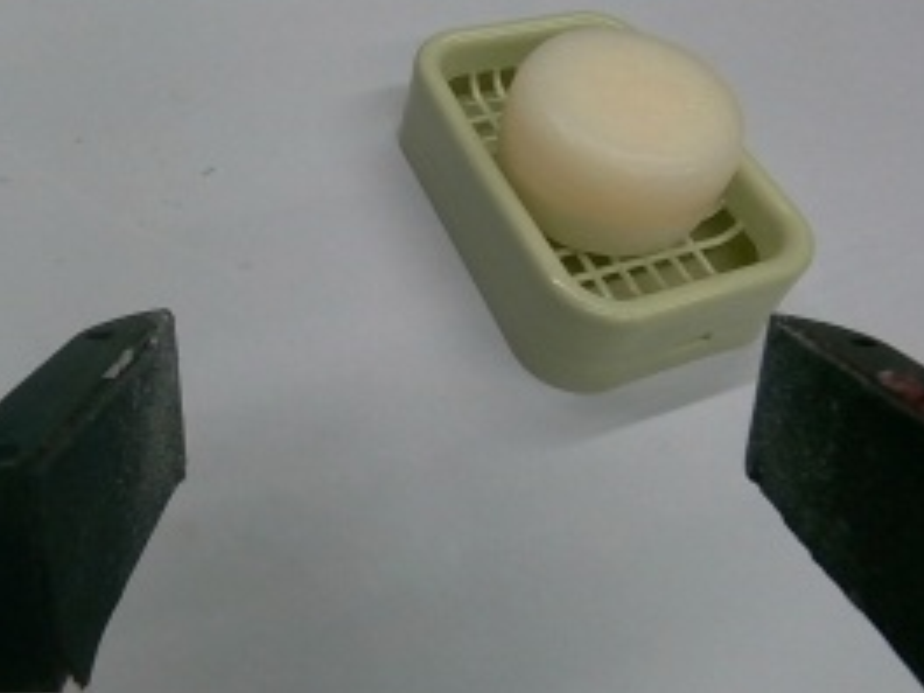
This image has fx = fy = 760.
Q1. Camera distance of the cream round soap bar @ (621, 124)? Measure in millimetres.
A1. about 199 millimetres

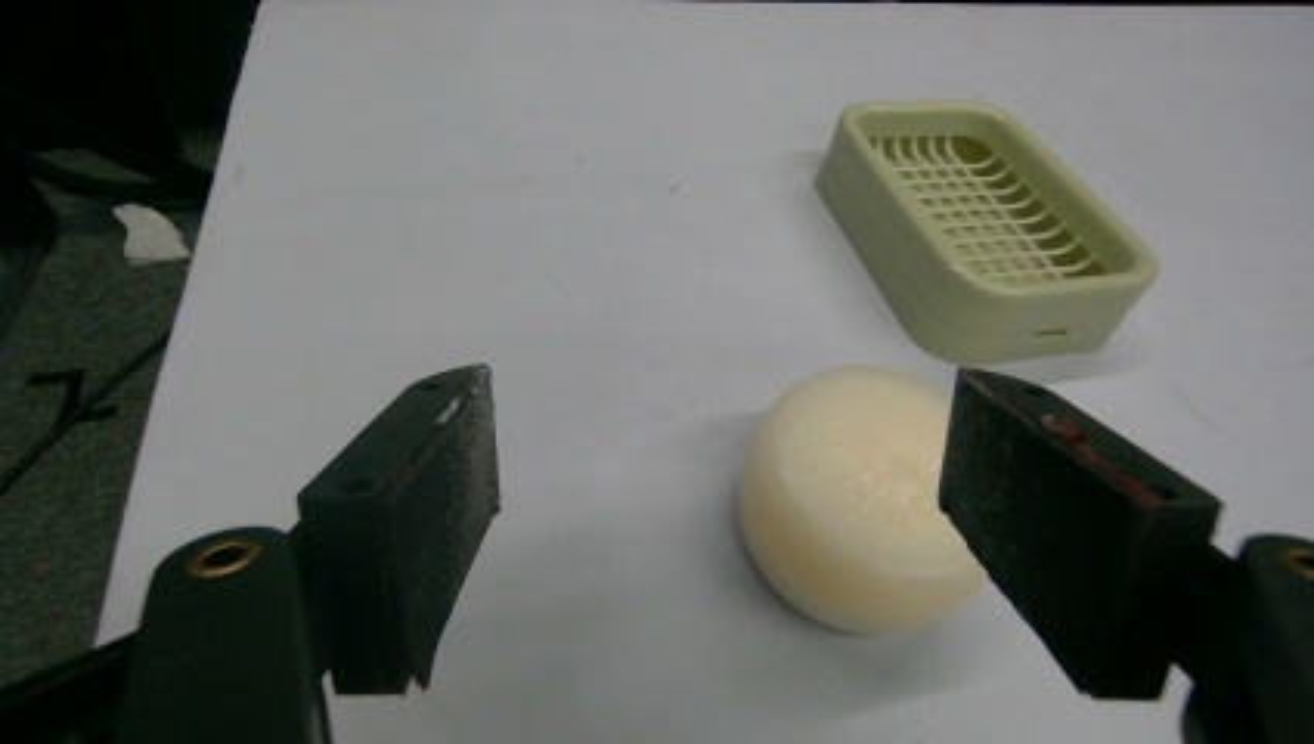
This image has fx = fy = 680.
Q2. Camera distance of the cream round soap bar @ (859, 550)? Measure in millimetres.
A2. about 149 millimetres

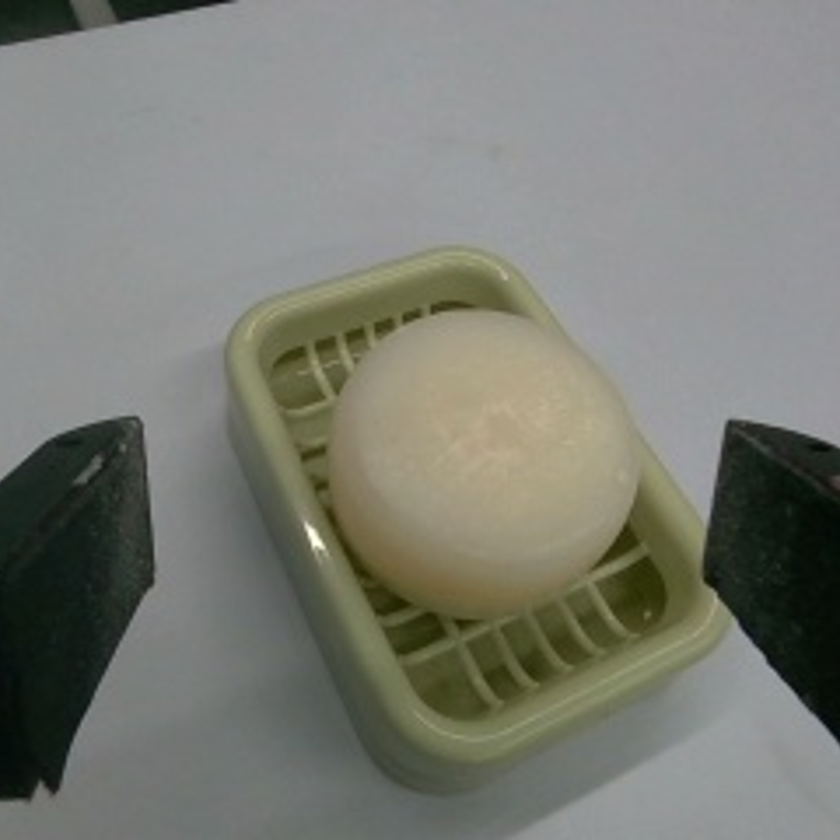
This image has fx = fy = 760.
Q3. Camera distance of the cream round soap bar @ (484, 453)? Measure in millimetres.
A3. about 153 millimetres

